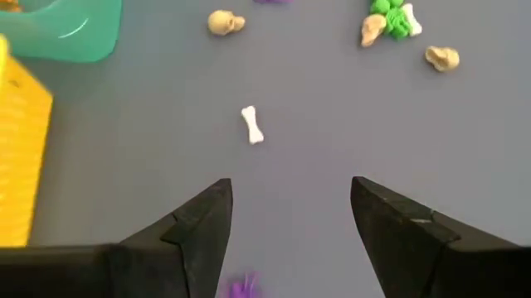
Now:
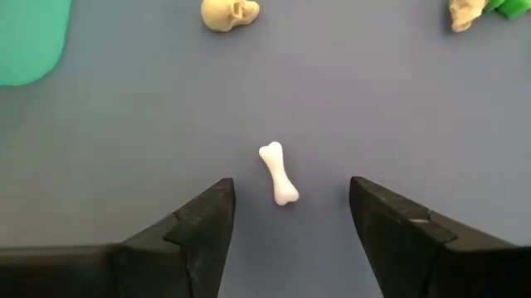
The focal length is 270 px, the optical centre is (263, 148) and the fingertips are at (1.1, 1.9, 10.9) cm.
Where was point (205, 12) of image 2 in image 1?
[210, 22]
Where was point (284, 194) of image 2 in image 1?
[255, 138]
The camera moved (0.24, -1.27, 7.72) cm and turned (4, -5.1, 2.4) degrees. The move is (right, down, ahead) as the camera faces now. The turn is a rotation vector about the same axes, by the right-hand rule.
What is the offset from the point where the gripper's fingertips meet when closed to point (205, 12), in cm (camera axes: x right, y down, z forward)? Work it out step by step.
In image 1: (210, 22)
Lens distortion: small
Corrected for the turn = (210, 22) rotated by (-4, 5.1, -2.4) degrees = (231, 48)
Disparity in y = 48 − 12 = 36 px
Pixels from centre = 48 − 148 = -100 px
Depth = (focal length × move down − pixels from centre × move ahead) / disparity = (270 × (-1.27) − (-100) × 7.72) / 36 = (-342.9 − (-772)) / 36 = 429.1 / 36 = 11.9 cm
Right of the camera = (x − centre x) × depth / focal length = (205 − 263) × 11.9 / 270 = -2.6 cm
Down from the camera = (y − centre y) × depth / focal length = (12 − 148) × 11.9 / 270 = -6.0 cm
Offset = (right, down, depth) − fingertips = (-2.6, -6.0, 11.9) − (1.1, 1.9, 10.9) = (-3.7, -7.9, 1.0) cm
Between the fingers? no
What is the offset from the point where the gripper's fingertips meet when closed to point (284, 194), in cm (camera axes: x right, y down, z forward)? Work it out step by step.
In image 1: (255, 138)
Lens distortion: small
Corrected for the turn = (255, 138) rotated by (-4, 5.1, -2.4) degrees = (279, 157)
Disparity in y = 157 − 194 = -37 px
Pixels from centre = 157 − 148 = 9 px
Depth = (focal length × move down − pixels from centre × move ahead) / disparity = (270 × (-1.27) − 9 × 7.72) / (-37) = (-342.9 − 69.48) / (-37) = -412.38 / (-37) = 11.1 cm
Right of the camera = (x − centre x) × depth / focal length = (284 − 263) × 11.1 / 270 = 0.9 cm
Down from the camera = (y − centre y) × depth / focal length = (194 − 148) × 11.1 / 270 = 1.9 cm
Offset = (right, down, depth) − fingertips = (0.9, 1.9, 11.1) − (1.1, 1.9, 10.9) = (-0.2, 0.0, 0.2) cm
Between the fingers? yes
